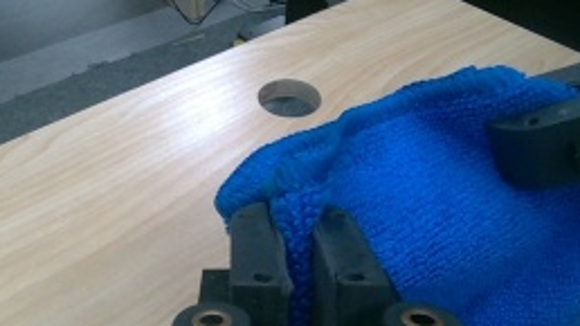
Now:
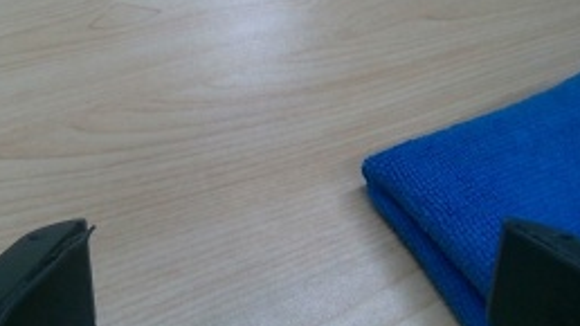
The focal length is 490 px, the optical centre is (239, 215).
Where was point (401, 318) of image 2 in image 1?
out of view
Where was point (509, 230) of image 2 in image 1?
on the gripper
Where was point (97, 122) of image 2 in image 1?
out of view
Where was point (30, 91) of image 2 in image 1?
out of view
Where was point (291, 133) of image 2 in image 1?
out of view
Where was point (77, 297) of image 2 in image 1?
on the gripper
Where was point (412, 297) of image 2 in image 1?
out of view
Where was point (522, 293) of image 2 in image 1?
on the gripper
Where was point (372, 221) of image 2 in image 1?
out of view
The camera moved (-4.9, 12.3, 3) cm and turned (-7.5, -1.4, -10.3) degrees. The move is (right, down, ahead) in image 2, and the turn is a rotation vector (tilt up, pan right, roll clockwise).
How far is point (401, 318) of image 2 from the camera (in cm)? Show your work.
Match in image 1: out of view, so can't triangulate
Estimated depth ~ 14.7 cm
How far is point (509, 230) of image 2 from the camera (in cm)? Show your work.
Match in image 1: it moves with the camera, so can't triangulate
Estimated depth ~ 8.9 cm
